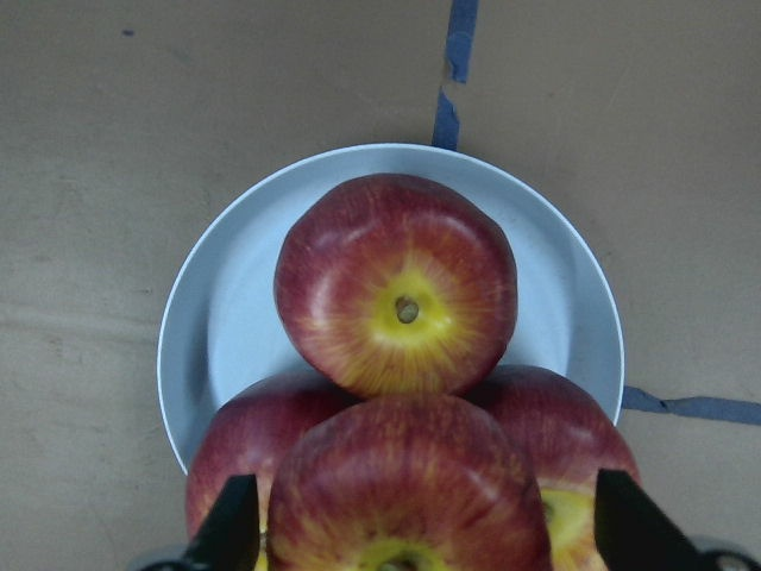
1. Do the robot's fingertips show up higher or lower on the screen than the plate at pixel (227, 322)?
lower
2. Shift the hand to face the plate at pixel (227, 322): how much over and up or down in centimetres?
left: 8 and up: 4
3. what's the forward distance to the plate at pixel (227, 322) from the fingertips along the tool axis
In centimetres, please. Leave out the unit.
7
